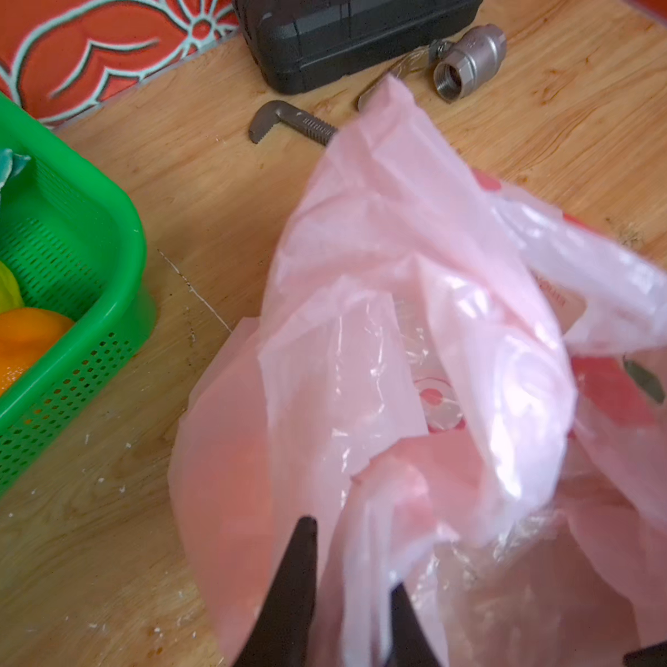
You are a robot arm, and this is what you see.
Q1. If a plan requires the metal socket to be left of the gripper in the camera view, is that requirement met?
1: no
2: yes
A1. 1

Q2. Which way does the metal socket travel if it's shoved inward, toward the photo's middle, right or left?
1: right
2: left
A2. 2

